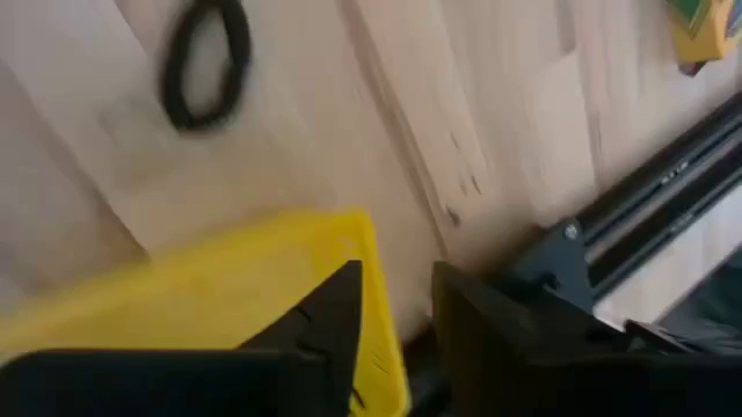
from the fingertips, is the yellow basket at pixel (232, 290) under 20 cm away
Write 1 for yes and 0 for no. 1
